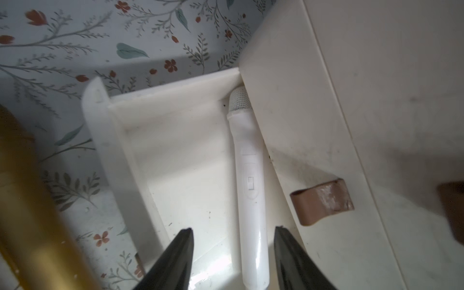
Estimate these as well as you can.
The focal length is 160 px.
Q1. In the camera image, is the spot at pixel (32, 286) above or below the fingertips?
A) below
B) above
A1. A)

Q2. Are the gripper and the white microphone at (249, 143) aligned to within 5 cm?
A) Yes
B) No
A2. A)

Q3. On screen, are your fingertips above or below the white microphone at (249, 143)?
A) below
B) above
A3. A)

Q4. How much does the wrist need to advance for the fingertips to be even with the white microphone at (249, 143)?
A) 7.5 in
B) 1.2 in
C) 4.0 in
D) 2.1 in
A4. C)

